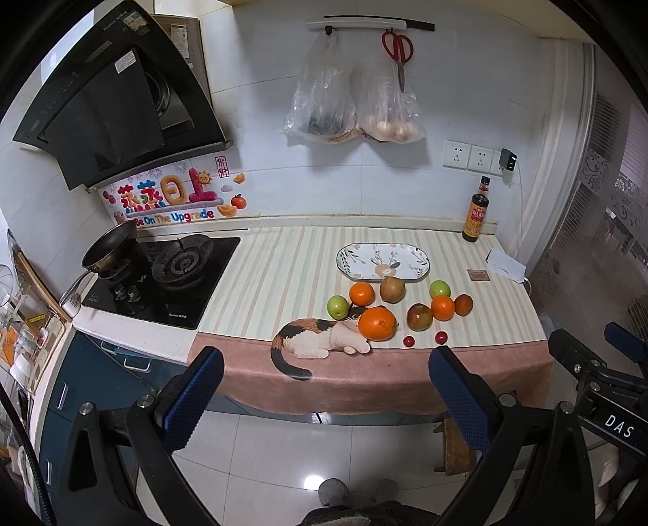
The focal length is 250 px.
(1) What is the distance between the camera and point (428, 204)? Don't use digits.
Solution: Seventy-eight centimetres
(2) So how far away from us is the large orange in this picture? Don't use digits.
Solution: Fifty-one centimetres
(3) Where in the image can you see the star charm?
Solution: Star charm not visible
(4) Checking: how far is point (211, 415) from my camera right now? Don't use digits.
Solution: One hundred nine centimetres
